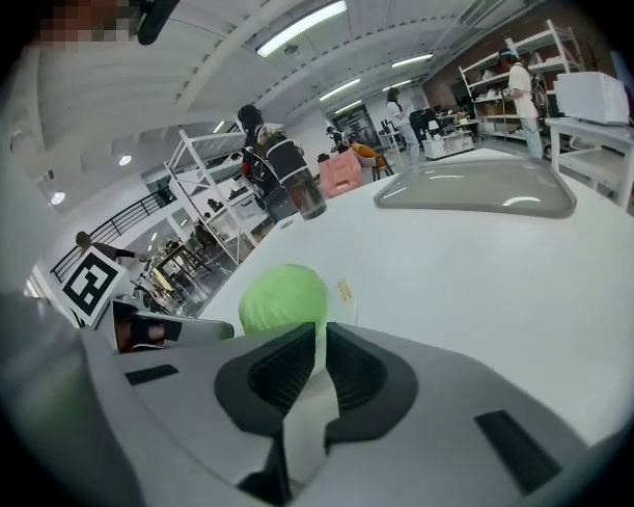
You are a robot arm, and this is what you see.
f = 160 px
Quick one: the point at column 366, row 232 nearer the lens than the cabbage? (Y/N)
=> N
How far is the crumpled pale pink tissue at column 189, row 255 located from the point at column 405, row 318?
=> I don't see any crumpled pale pink tissue in this image.
